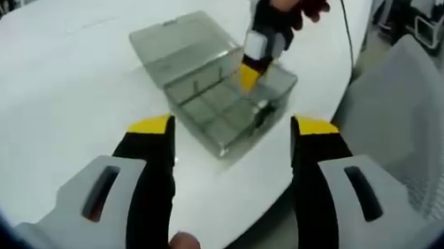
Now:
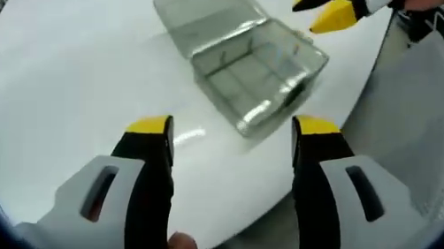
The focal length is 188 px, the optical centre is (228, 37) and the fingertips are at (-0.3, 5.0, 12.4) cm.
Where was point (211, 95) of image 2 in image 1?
[186, 122]
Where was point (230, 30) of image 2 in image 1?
[201, 60]
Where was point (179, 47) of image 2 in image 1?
[153, 79]
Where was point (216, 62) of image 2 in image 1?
[189, 91]
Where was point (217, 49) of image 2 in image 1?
[189, 77]
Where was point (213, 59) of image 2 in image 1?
[186, 88]
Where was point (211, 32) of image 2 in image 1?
[184, 64]
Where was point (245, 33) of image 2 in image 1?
[216, 62]
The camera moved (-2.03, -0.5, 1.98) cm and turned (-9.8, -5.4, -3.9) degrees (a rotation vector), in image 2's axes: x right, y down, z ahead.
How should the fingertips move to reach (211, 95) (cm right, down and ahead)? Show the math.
Same point in image 1: (186, 122)
Lens distortion: too large to triangulate
Estimated depth: about 23.1 cm
Right of the camera: about -2.2 cm
Down from the camera: about 7.4 cm
Offset = (right, down, depth) - fingertips = (-2.2, 7.4, 23.1) - (-0.3, 5.0, 12.4) = (-1.9, 2.4, 10.7) cm
Between the fingers? no
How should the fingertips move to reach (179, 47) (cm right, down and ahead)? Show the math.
Same point in image 1: (153, 79)
Lens distortion: small
Without the rotation = (153, 79) rotated by (9.8, 5.4, 3.9) degrees = (173, 41)
Parallax in x = 173 - 179 = -6 px, too small to triangulate
Estimated depth: about 24.3 cm
Right of the camera: about -6.6 cm
Down from the camera: about 1.3 cm
Offset = (right, down, depth) - fingertips = (-6.6, 1.3, 24.3) - (-0.3, 5.0, 12.4) = (-6.3, -3.7, 11.9) cm
Between the fingers? no
